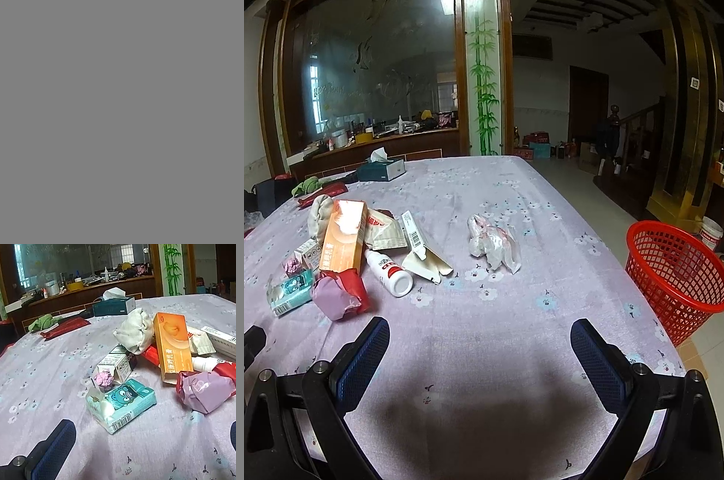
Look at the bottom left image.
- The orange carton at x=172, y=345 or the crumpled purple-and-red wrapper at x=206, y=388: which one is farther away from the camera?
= orange carton
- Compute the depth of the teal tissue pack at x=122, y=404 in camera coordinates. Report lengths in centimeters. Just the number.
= 21.5
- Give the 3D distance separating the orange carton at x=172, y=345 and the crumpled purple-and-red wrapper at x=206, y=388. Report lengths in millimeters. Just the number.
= 89
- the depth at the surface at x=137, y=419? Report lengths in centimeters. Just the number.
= 21.5
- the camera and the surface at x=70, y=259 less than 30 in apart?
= No.
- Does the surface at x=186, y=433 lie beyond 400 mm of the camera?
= No.
